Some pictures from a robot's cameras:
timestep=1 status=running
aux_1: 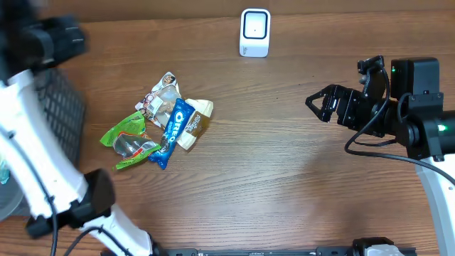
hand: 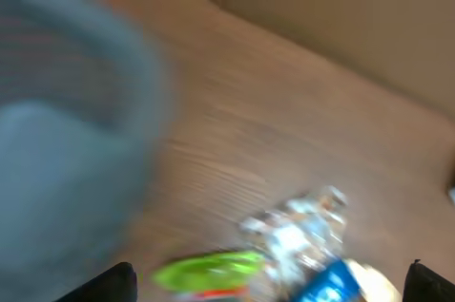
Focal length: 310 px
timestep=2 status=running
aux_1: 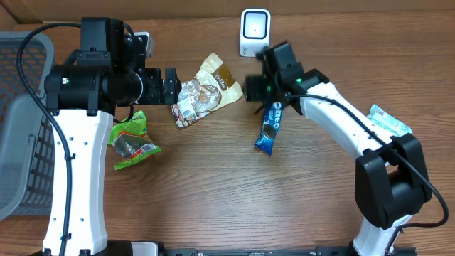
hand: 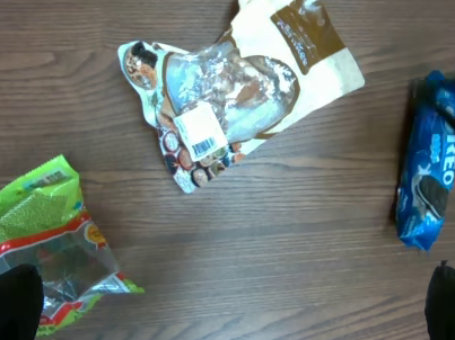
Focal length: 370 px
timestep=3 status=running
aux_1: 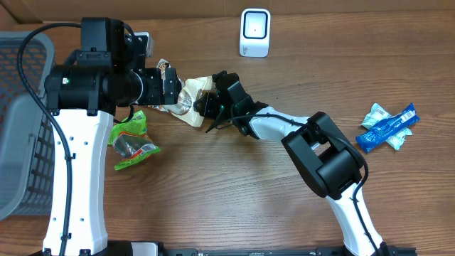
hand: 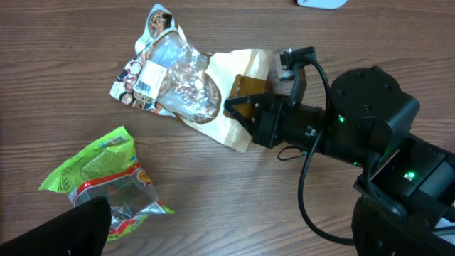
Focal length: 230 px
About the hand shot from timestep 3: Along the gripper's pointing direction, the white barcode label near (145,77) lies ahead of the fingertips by 25.9 cm.
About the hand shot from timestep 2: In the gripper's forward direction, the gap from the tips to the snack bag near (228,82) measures 26.8 cm.
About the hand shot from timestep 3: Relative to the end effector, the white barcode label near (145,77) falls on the left.
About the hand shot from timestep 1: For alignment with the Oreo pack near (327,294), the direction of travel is right.
